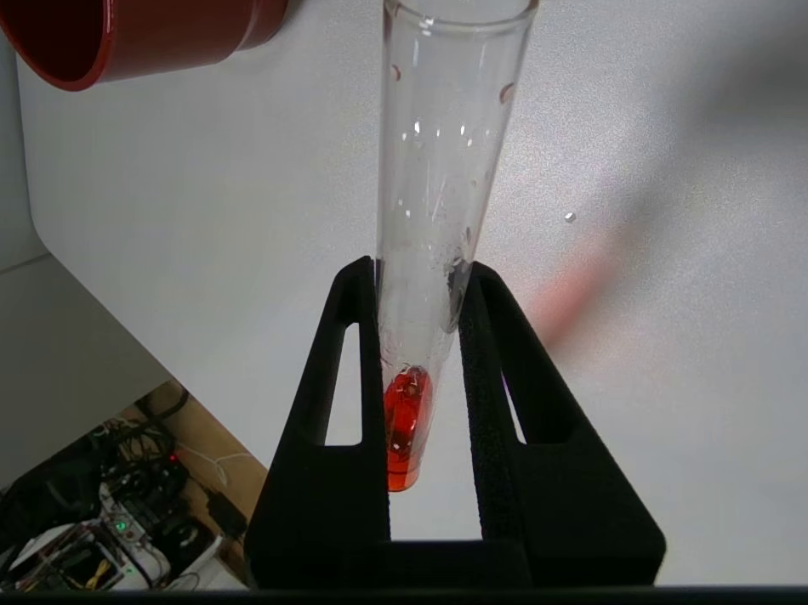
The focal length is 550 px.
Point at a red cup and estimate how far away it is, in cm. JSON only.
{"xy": [131, 32], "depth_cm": 18.0}
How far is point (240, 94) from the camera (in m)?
0.281
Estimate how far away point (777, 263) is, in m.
0.171
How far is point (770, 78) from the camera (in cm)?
15.4
